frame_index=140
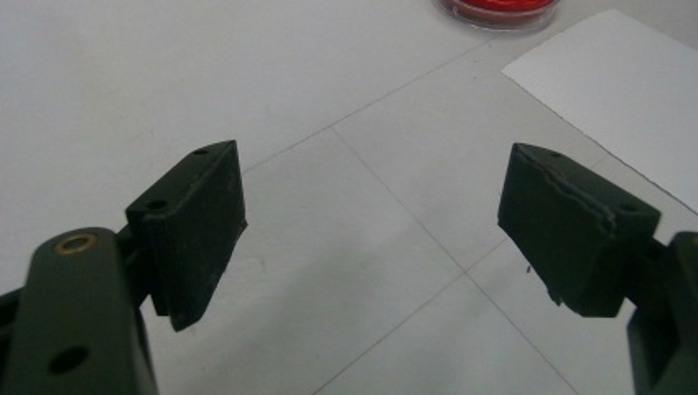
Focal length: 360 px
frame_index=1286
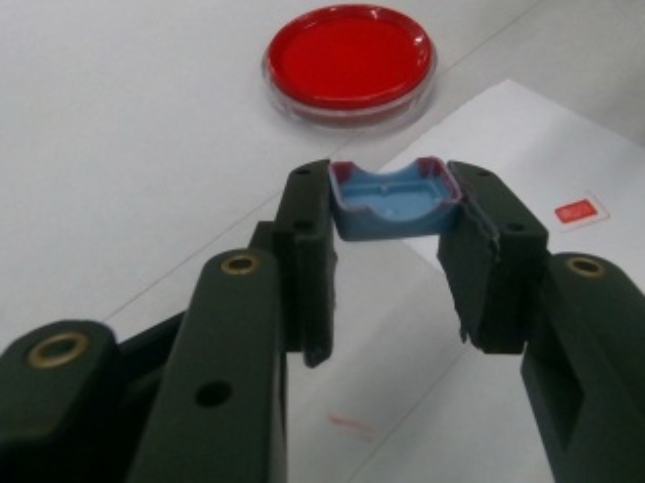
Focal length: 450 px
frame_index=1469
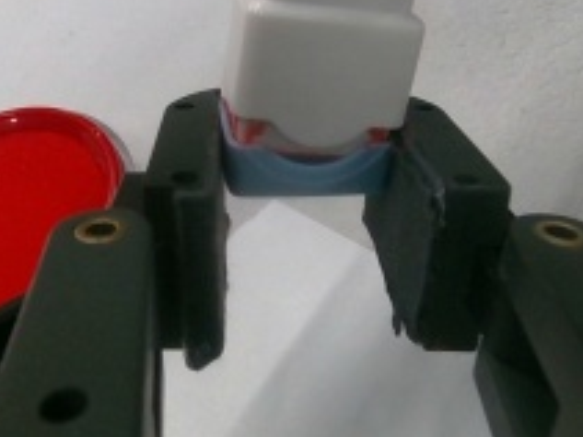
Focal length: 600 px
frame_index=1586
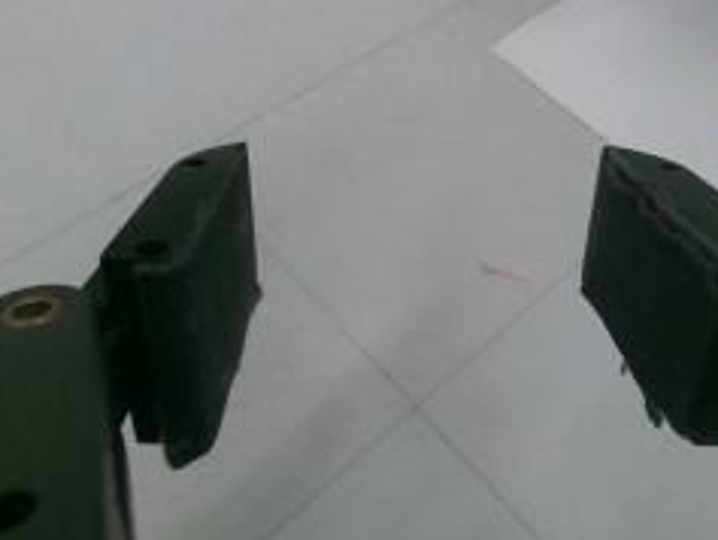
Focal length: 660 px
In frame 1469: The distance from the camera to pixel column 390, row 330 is 0.137 m.
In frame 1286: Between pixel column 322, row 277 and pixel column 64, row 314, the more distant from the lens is pixel column 64, row 314.
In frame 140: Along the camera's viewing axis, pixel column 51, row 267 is 0.063 m out.
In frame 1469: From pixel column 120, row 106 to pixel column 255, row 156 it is 0.115 m.
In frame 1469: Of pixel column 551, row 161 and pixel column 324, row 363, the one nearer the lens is pixel column 324, row 363.
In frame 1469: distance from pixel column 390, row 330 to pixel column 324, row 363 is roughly 0.017 m
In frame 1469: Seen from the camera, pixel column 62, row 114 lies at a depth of 0.169 m.
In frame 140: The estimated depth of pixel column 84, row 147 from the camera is 0.168 m.
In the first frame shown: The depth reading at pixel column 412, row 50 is 0.206 m.
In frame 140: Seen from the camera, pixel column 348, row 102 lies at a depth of 0.184 m.
